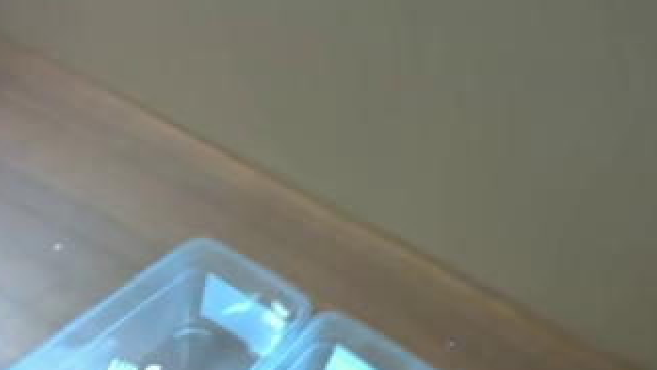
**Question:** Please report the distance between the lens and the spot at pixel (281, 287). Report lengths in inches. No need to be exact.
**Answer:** 23

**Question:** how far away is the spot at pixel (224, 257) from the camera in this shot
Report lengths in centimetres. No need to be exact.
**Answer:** 59

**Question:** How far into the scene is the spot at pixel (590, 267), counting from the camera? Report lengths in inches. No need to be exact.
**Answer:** 27

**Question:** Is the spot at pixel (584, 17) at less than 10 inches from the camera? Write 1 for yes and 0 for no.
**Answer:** 0

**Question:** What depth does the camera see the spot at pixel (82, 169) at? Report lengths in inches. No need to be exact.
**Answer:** 31

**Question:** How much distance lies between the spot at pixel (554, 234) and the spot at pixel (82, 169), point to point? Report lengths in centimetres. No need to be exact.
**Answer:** 54

